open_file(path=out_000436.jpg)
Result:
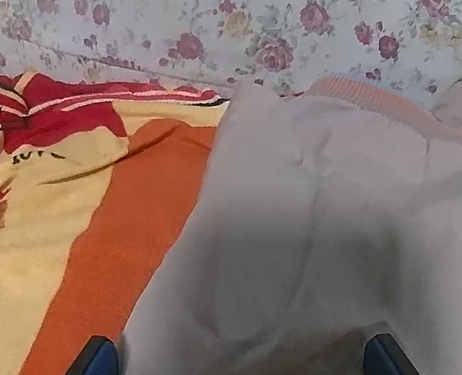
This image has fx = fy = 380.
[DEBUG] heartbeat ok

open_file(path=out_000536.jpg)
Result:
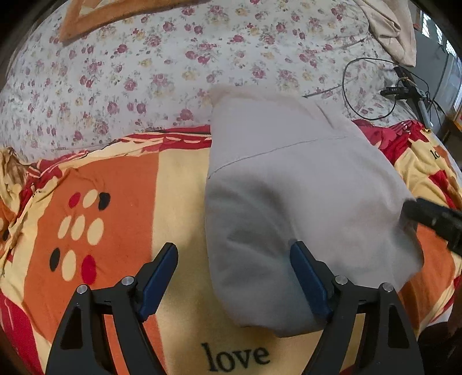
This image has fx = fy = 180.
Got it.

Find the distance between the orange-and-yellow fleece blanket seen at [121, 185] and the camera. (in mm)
Looks like 219 mm.
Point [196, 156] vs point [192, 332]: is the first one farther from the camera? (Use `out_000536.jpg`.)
yes
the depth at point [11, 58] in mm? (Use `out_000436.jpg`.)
352 mm.
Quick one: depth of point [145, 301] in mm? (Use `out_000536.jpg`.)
It's 61 mm away.
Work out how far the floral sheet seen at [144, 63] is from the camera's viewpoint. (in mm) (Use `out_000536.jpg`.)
Its depth is about 250 mm.
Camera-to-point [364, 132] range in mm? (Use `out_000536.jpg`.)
Depth: 312 mm.
